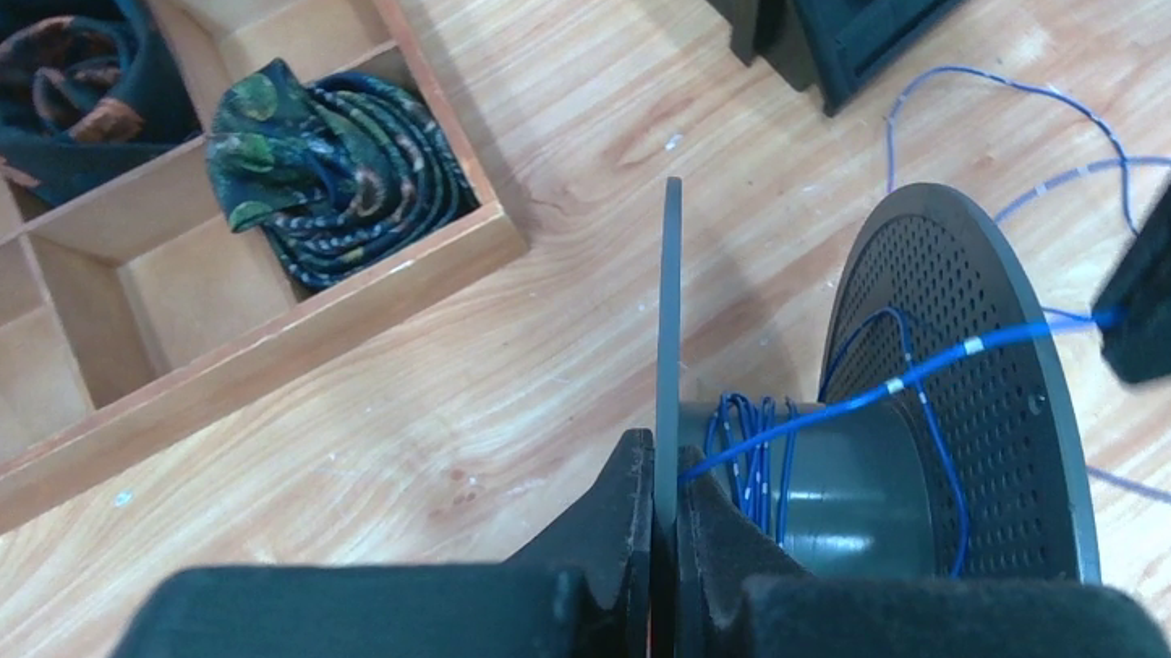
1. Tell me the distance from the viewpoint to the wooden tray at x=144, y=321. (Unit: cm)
I'd say 31.3 cm.
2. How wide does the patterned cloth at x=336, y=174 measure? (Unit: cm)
Probably around 8.4 cm.
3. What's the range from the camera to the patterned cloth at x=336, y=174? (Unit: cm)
About 26.3 cm.
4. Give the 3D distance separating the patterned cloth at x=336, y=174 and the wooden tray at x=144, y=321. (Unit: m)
About 0.133 m, straight-line.
